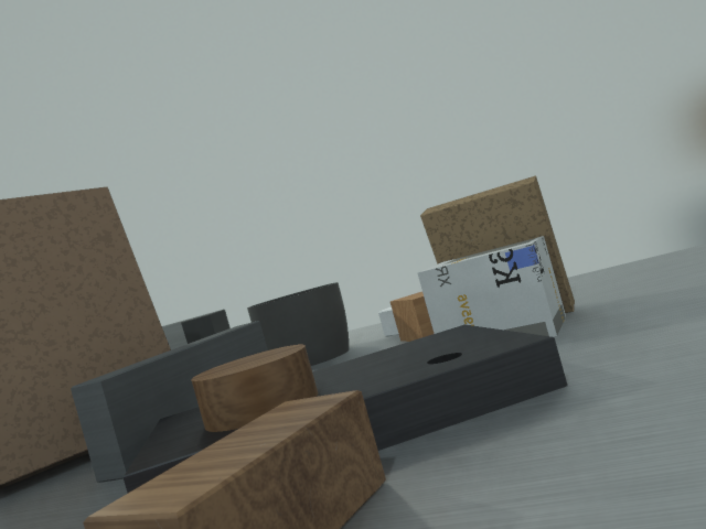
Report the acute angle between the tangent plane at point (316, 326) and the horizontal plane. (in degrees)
roughly 85°

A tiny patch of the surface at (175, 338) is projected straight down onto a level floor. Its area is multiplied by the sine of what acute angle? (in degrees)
roughly 40°

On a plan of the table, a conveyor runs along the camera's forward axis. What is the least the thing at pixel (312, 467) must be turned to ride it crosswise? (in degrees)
roughly 61°

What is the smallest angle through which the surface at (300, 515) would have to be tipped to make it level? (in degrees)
roughly 90°

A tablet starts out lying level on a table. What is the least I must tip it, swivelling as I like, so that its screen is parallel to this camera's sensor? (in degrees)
roughly 90°

